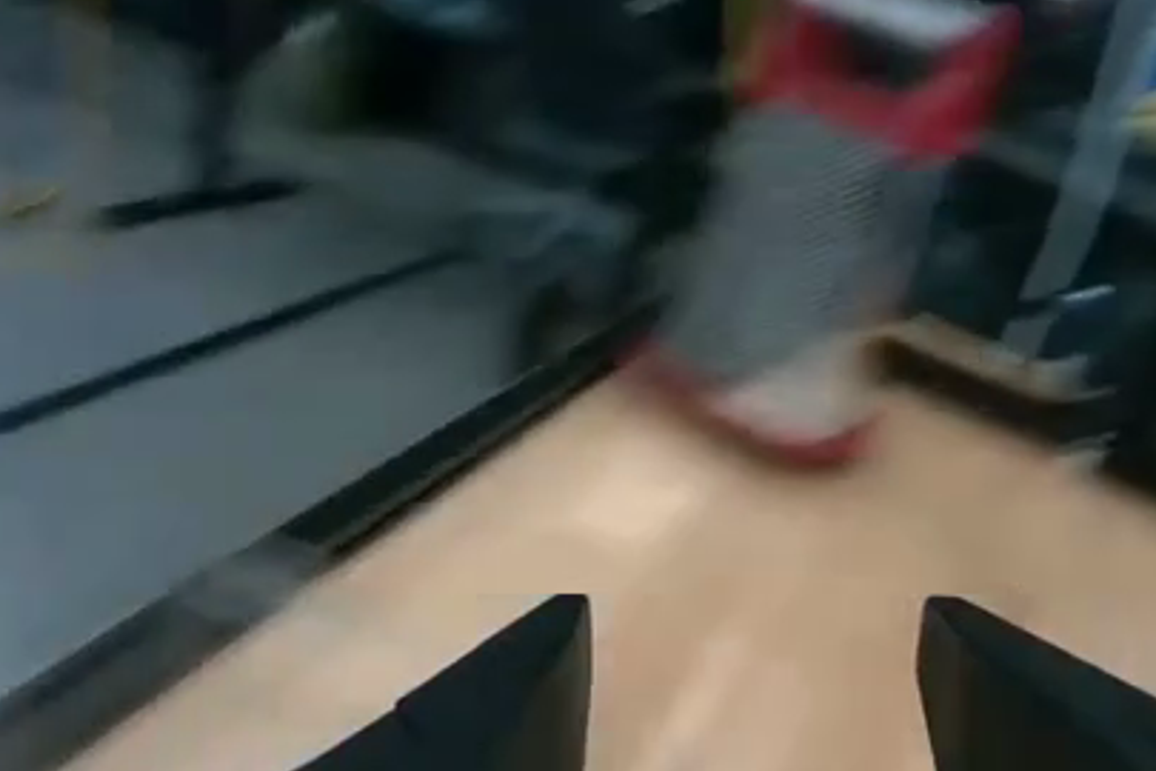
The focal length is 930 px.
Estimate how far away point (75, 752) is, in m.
0.279
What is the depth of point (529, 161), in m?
3.375
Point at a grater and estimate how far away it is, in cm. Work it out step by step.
Location: (817, 198)
Opposite edges: (711, 164), (922, 244)
Size in pixels = sqrt((922 - 711)^2 + (244 - 164)^2) = 226 px
Physical size: about 13.2 cm
Depth = focal length * physical size / size in pixels = 930 * 13.2 / 226 = 54.3 cm
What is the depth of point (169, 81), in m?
3.675
